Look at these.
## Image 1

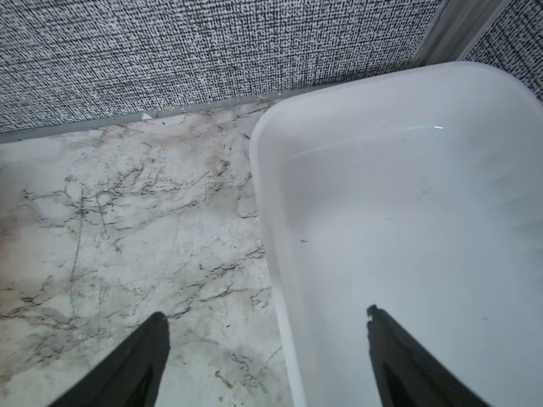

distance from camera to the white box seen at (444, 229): 236 mm.
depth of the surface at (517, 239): 226 mm.
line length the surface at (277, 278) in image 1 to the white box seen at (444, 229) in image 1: 190 mm.
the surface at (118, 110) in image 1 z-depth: 314 mm.
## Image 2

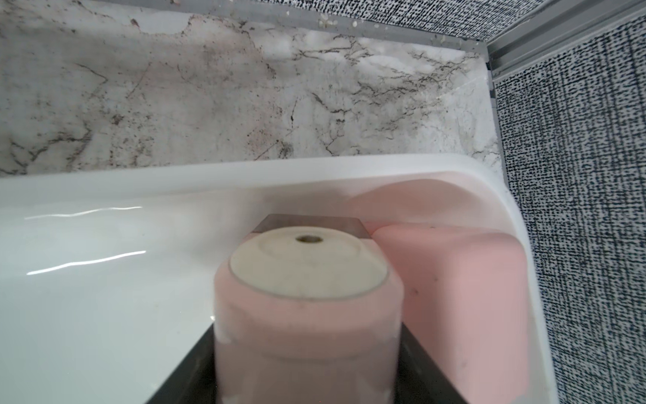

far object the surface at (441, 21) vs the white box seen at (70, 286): The surface at (441, 21).
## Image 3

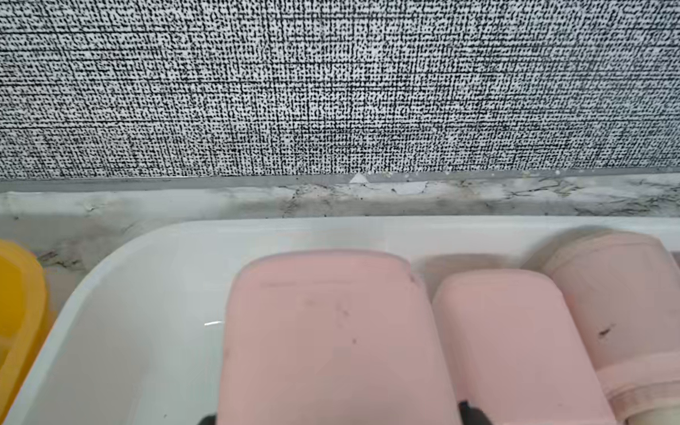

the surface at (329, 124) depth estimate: 330 mm.
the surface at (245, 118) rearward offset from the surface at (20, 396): 181 mm.
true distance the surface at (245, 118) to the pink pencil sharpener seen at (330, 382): 277 mm.
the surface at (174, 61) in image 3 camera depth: 293 mm.
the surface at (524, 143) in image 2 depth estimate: 312 mm.
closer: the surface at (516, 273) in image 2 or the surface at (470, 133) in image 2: The surface at (516, 273) in image 2.
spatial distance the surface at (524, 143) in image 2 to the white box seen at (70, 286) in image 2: 420 mm.
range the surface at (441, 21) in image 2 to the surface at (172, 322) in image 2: 316 mm.
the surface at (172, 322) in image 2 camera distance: 126 mm.
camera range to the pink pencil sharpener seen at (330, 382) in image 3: 81 mm.
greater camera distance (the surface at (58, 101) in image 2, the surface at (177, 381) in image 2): The surface at (58, 101) in image 2.
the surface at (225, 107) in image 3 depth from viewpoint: 318 mm.
